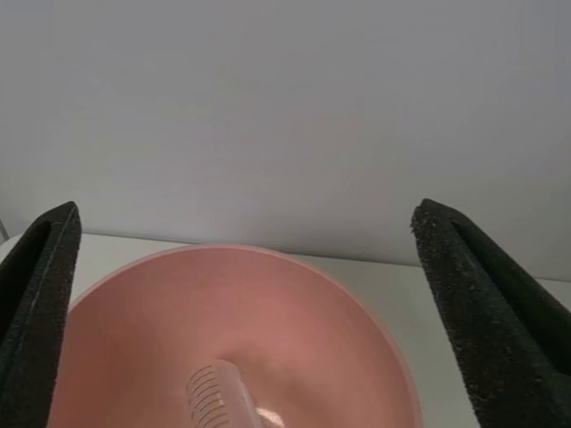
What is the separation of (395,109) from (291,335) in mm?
121

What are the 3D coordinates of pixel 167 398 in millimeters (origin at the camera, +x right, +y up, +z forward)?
(-60, -94, 256)

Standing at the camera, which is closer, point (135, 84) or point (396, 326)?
point (135, 84)

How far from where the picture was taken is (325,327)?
245 millimetres

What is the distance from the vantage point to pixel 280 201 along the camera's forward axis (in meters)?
0.316

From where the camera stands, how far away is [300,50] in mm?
246

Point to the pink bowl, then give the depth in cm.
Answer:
[145,367], 25.3 cm

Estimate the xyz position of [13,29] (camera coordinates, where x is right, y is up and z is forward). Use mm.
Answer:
(-133, 91, 240)

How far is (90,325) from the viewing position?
0.223 meters

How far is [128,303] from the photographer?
0.780 feet

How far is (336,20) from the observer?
0.771 ft

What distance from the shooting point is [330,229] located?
33.1cm

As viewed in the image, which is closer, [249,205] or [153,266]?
[153,266]

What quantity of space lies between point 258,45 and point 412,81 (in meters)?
0.073

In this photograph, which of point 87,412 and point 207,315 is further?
point 207,315

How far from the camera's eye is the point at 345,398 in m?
0.239

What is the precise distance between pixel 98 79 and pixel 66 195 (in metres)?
0.096

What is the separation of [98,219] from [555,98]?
264 millimetres
